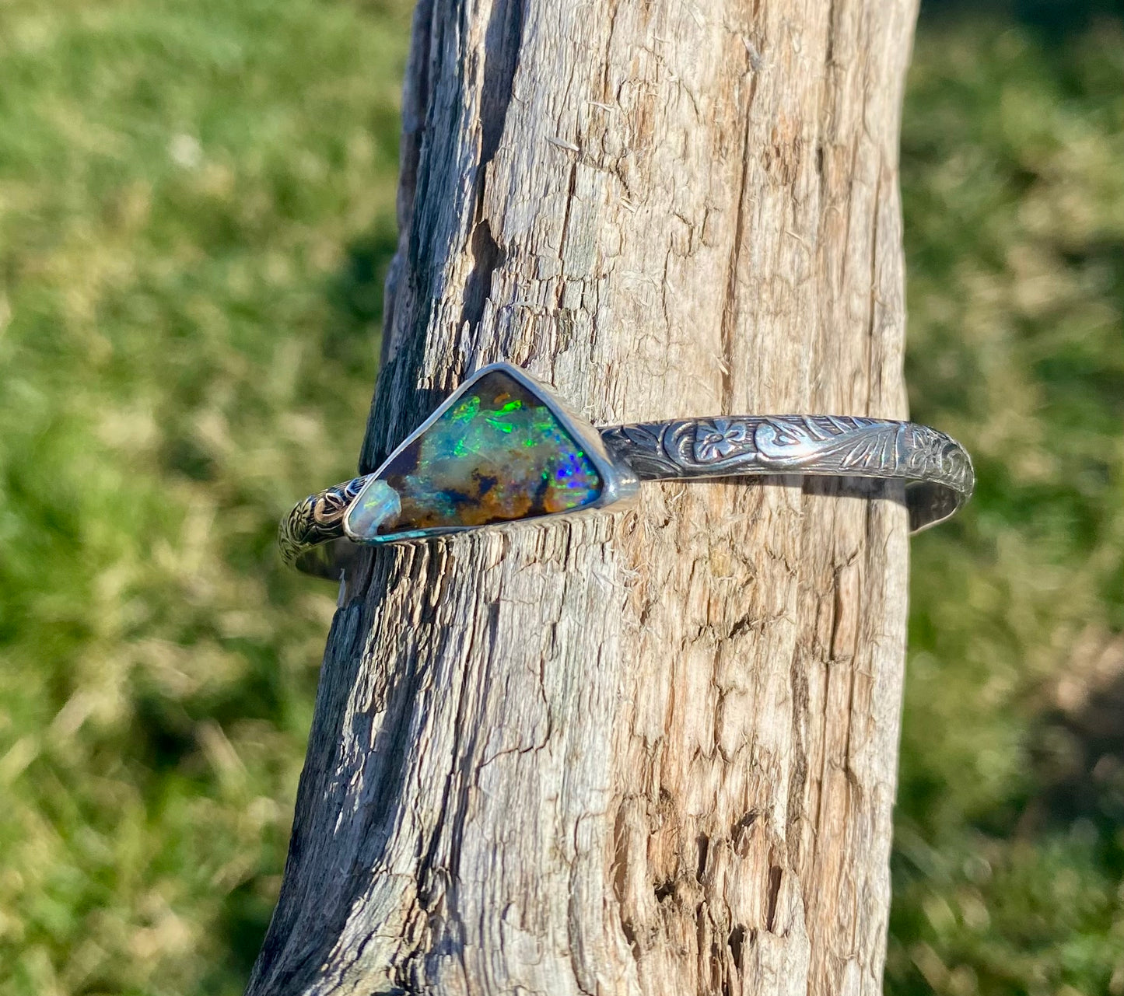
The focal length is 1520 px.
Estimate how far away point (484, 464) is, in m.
0.134
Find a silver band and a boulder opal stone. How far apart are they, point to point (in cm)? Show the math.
Silver band: at (712, 455), depth ≈ 13.1 cm
Boulder opal stone: at (479, 467), depth ≈ 13.3 cm
Offset in the image plane ≈ 2.0 cm
Depth offset = 13.3 - 13.1 = 0.2 cm
Distance = √(offset in the image plane² + depth offset²) = √(2.0² + 0.2²) = 2.0 cm
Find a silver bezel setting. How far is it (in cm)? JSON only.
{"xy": [570, 421], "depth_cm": 13.1}
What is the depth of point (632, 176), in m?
0.143
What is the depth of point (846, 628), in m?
0.145
